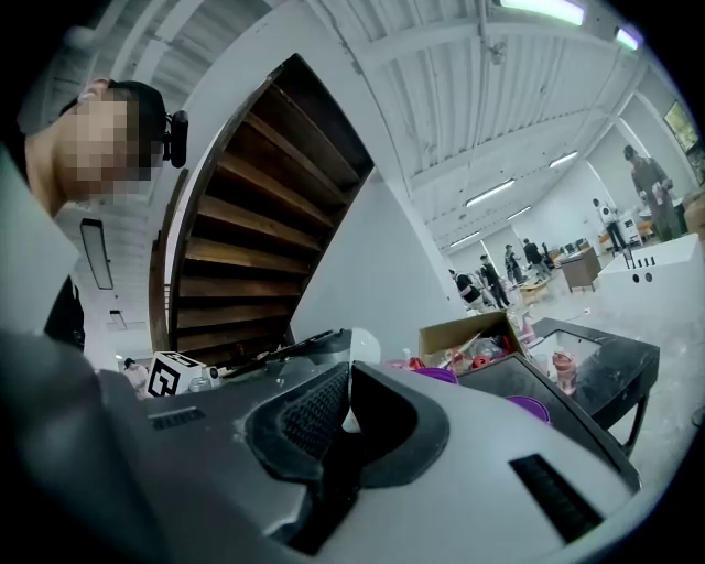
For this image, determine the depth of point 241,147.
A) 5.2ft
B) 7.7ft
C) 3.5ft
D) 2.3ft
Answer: D
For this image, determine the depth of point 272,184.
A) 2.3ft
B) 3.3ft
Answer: B
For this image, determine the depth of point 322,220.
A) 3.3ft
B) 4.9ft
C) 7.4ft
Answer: B
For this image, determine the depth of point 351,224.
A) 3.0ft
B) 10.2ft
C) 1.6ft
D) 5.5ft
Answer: D
